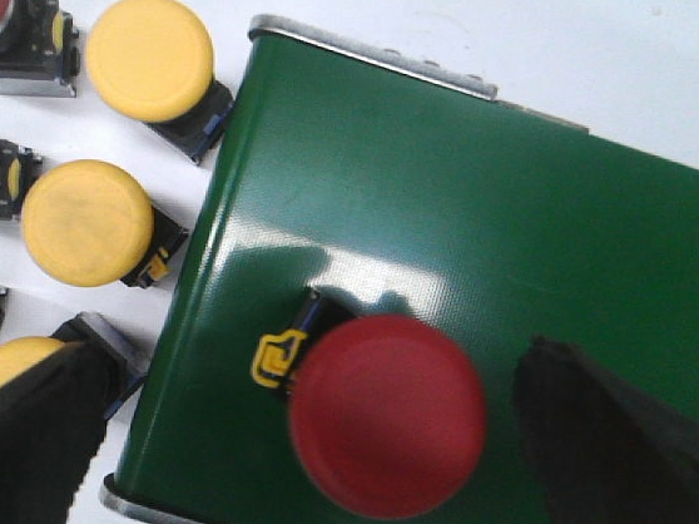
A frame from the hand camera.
Question: Is it the white bench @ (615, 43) or the red button that's farther from the camera?
Answer: It's the white bench.

